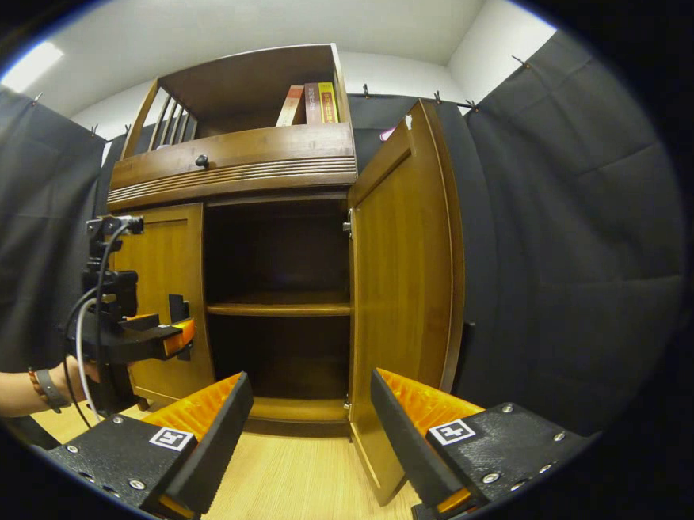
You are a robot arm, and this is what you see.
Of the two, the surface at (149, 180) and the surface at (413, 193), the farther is the surface at (149, 180).
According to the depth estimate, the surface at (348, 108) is four hundred twenty-four millimetres from the camera.
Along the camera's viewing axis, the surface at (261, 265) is seven hundred thirty-seven millimetres out.
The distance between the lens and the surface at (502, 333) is nine hundred eight millimetres.
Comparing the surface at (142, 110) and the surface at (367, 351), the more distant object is the surface at (142, 110).
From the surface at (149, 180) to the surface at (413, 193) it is four hundred ninety-three millimetres.
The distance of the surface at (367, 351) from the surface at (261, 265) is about five hundred twenty-two millimetres.
